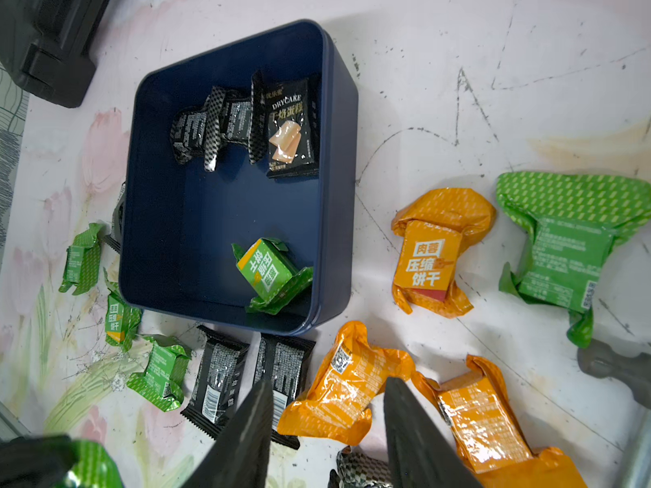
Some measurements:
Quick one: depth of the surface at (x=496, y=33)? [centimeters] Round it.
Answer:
Roughly 18 centimeters.
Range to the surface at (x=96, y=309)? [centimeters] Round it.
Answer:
The depth is 34 centimeters.
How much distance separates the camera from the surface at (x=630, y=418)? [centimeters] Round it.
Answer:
It's roughly 14 centimeters from the lens.
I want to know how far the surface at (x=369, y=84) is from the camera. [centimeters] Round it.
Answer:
Roughly 21 centimeters from the viewpoint.
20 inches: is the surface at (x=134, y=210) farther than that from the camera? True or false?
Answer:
False.
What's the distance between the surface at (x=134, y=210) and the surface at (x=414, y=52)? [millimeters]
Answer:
Roughly 259 millimeters.
